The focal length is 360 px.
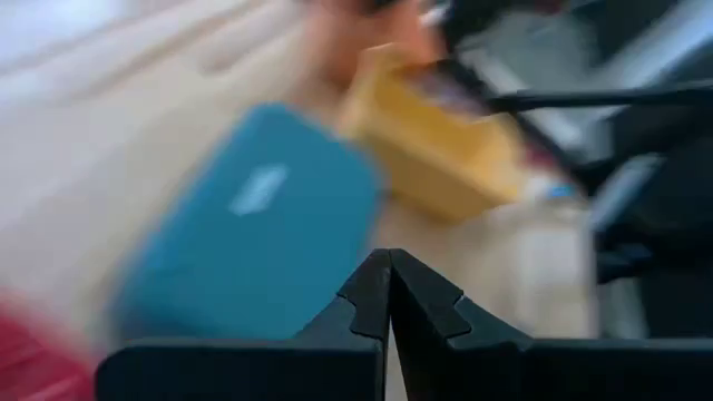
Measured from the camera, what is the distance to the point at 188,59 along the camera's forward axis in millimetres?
358

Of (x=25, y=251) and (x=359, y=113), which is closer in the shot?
(x=25, y=251)

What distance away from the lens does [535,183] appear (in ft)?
1.962

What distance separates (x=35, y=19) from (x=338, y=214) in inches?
11.83

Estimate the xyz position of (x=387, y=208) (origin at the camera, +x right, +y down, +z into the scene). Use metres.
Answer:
(0.031, 0.006, 0.390)

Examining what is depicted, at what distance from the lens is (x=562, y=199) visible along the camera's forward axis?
61.7 centimetres

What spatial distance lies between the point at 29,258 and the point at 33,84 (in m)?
0.142

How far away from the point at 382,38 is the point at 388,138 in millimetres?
140

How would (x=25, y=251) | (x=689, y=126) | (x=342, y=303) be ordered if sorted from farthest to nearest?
(x=689, y=126), (x=25, y=251), (x=342, y=303)

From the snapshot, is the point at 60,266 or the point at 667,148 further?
the point at 667,148

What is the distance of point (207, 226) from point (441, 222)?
0.284 metres

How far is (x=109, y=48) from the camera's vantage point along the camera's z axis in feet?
1.044

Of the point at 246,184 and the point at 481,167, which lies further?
the point at 481,167

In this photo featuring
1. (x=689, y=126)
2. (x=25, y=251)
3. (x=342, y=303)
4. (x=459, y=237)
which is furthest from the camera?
(x=689, y=126)

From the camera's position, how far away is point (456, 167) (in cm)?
37.3

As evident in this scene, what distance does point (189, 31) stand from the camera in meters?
0.378

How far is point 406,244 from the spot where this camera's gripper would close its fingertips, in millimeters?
274

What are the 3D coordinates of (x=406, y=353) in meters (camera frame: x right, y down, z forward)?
(0.011, 0.035, 0.083)

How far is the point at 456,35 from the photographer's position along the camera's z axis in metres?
0.563

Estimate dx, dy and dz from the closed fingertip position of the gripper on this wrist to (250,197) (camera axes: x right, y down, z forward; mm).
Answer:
(-80, -23, 121)

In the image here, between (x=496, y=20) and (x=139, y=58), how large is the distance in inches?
19.06

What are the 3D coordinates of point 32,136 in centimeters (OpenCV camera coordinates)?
(-22.9, -4.7, 25.1)

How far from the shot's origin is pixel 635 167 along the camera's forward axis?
58.6 centimetres

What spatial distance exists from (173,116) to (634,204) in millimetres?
786

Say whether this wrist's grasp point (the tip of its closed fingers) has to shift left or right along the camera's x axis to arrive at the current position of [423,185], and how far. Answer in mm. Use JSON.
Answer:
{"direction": "right", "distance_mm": 60}

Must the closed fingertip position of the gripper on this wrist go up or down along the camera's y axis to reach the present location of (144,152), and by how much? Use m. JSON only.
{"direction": "up", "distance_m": 0.060}

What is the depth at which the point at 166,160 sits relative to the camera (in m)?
0.293
